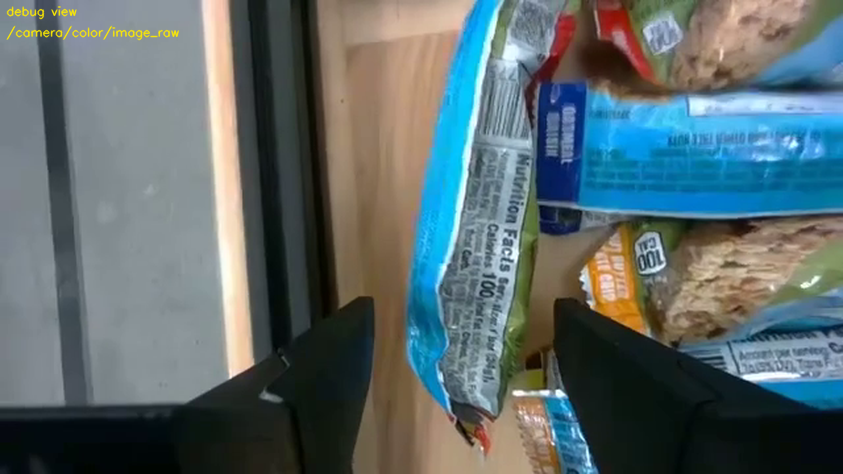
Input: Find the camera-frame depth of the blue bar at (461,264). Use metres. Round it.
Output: 0.10
